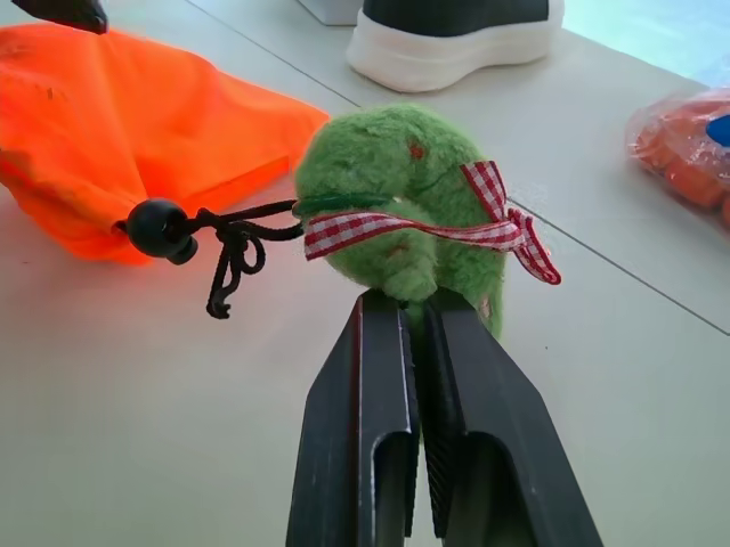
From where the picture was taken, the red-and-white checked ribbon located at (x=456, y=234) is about 3.7 inches away.
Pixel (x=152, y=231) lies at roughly 5.0 inches from the camera.
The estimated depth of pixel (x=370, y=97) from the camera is 13.7 inches.
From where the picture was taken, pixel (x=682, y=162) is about 11.3 inches away.
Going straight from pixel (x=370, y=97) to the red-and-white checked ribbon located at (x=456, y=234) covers 11.2 inches.
